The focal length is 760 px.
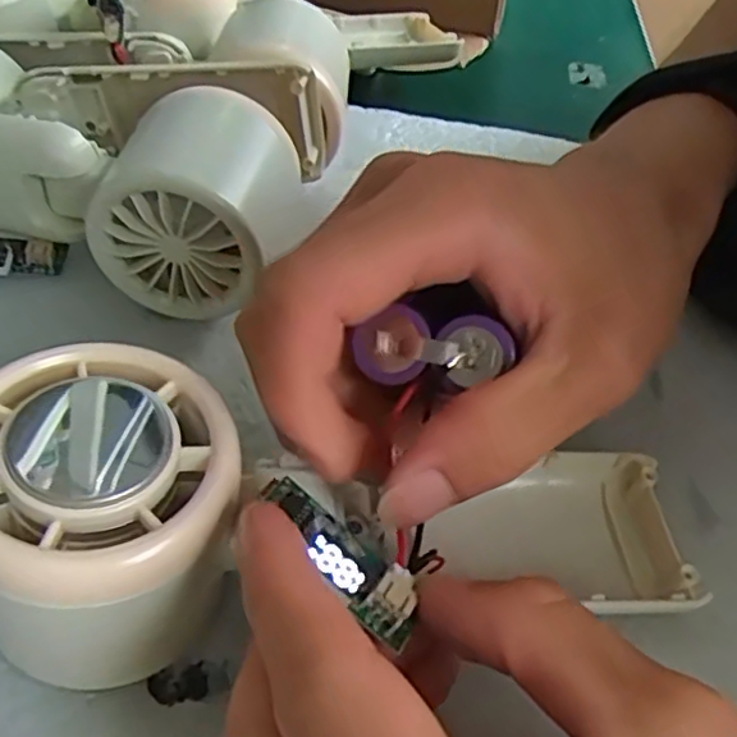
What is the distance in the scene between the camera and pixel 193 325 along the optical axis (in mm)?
248

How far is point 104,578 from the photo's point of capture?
0.434ft

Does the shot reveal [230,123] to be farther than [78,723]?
Yes

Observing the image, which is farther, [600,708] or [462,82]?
[462,82]

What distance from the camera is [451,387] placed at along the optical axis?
0.164m

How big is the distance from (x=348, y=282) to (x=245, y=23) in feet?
0.675

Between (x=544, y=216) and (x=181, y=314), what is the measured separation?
0.134 meters

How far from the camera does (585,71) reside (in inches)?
16.68

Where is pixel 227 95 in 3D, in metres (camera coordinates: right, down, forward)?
(-0.045, -0.087, 0.244)

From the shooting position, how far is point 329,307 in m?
0.141

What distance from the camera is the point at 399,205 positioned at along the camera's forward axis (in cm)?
14.6

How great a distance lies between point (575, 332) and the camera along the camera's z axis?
159 millimetres

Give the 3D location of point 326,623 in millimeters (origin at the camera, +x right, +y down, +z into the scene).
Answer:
(-6, 39, 116)

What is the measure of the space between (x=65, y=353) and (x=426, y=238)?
0.079 m

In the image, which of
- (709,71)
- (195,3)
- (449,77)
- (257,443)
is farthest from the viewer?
(449,77)

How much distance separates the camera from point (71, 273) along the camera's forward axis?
0.847 feet

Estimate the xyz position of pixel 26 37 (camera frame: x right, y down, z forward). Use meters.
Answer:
(-0.130, -0.125, 0.290)

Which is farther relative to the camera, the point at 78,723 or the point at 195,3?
the point at 195,3

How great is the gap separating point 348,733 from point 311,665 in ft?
0.037

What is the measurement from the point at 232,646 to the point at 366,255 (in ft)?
0.325

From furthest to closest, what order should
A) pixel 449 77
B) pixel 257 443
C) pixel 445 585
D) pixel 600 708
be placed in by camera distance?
1. pixel 449 77
2. pixel 257 443
3. pixel 445 585
4. pixel 600 708

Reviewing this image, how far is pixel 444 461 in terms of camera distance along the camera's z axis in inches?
6.04
